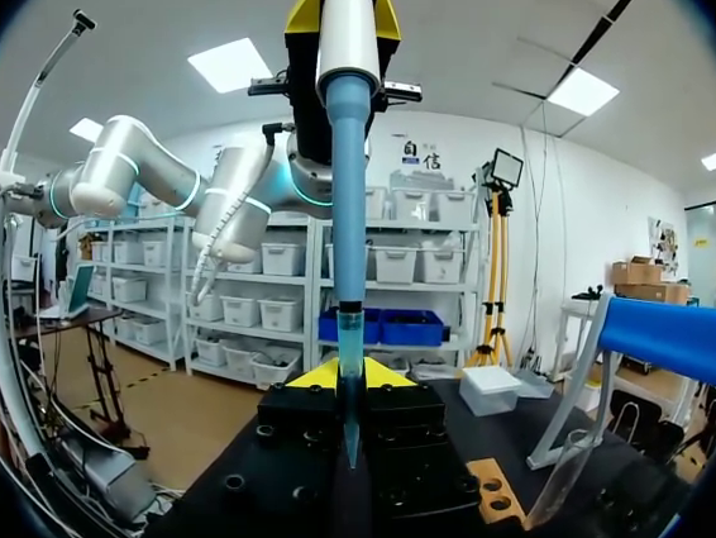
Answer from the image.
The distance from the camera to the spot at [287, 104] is 2.24 meters.
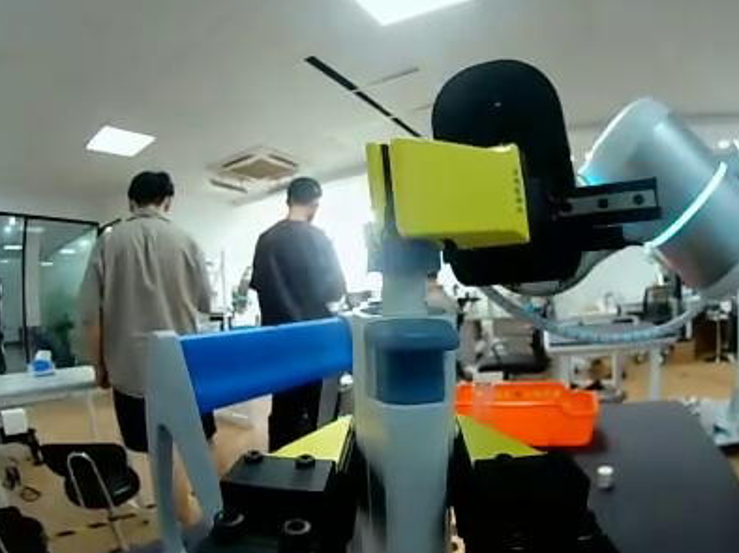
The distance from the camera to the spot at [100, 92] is 2.28 meters.
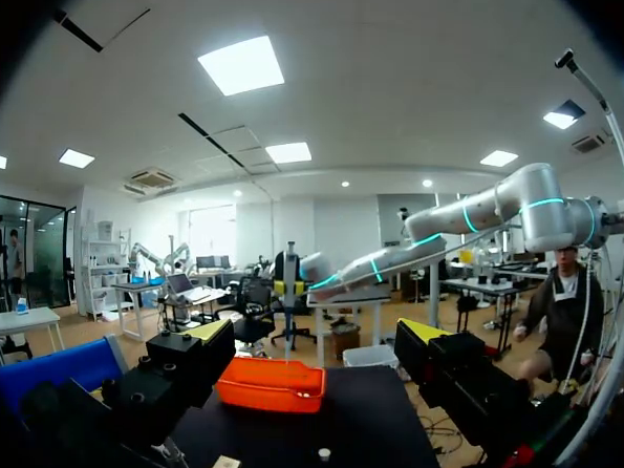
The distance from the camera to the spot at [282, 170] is 3.89 meters.
